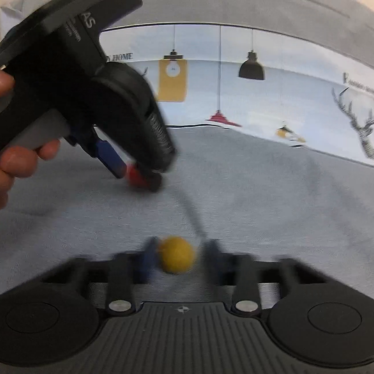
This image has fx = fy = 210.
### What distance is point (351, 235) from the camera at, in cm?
17.1 cm

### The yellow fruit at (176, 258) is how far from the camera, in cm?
13.2 cm

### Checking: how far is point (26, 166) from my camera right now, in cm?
10.3 cm

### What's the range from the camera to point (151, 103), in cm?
11.2 cm

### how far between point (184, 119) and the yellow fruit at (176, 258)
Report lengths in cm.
29.3 cm

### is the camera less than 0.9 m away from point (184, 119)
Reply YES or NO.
YES

